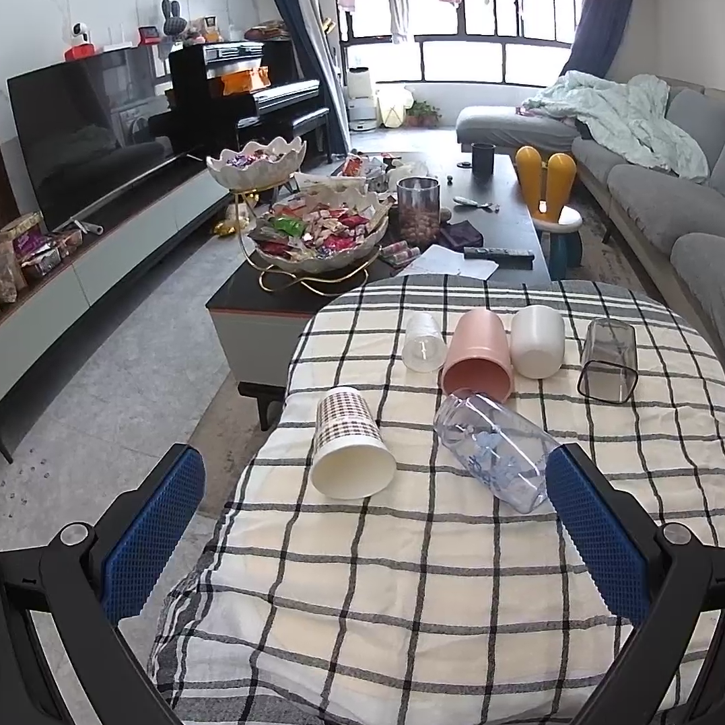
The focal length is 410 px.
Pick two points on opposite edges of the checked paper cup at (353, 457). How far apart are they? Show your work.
Actual span ≈ 10.5 cm
Edge pixels: (353, 388), (353, 499)
Span in pixels = 499 - 388 = 111 px
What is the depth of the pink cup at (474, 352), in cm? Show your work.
Actual span ≈ 6.5 cm
Edge pixels: (448, 349), (510, 358)
Span in pixels = √((510 - 448)² + (358 - 349)²) = 63 px
Depth = focal length · actual span / span in pixels = 410 · 6.5 / 63 = 42.3 cm
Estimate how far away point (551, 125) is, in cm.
212.6
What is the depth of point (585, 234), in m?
1.831
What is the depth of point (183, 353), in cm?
133.1
